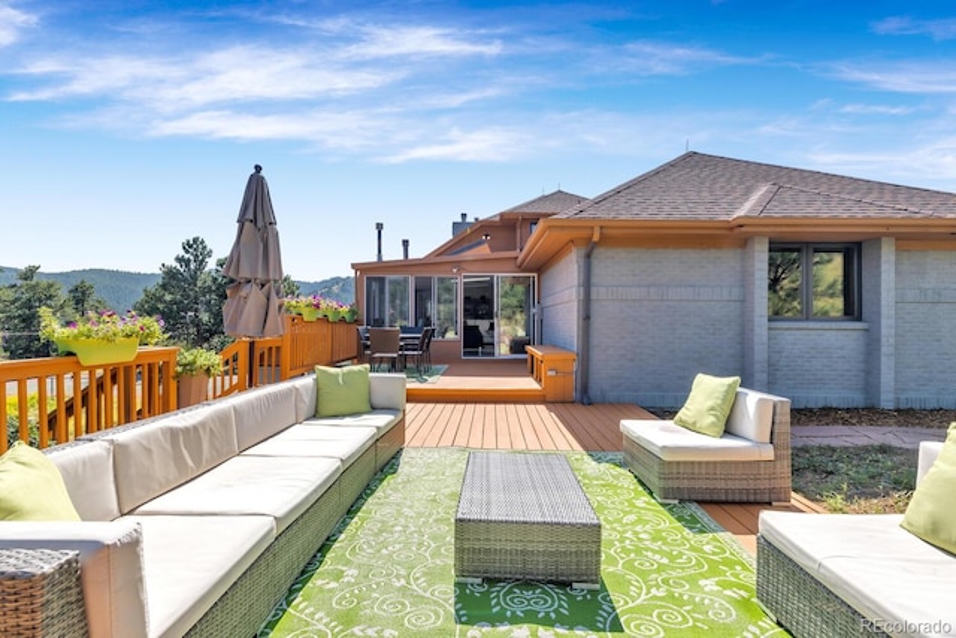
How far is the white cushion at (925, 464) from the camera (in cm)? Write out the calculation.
Edge pixels: (940, 441), (916, 487)
Physical size: about 24.3 cm
Size in the image = sqrt((940 - 916)^2 + (487 - 441)^2) = 52 px
Focal length: about 480 px
Distance = focal length * physical size / size in the image = 480 * 24.3 / 52 = 224.3 cm
